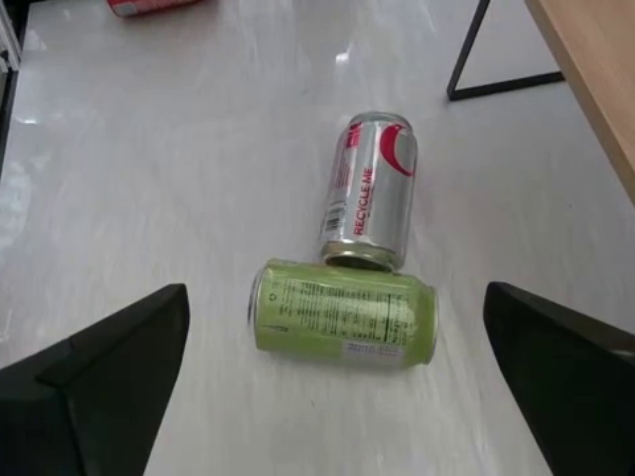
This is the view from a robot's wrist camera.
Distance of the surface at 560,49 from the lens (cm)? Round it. 25 cm
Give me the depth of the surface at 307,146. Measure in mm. 401 mm
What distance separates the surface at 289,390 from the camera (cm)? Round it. 32 cm
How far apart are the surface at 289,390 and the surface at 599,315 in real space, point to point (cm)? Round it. 24 cm
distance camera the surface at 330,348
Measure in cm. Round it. 28 cm
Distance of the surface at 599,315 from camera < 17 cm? no
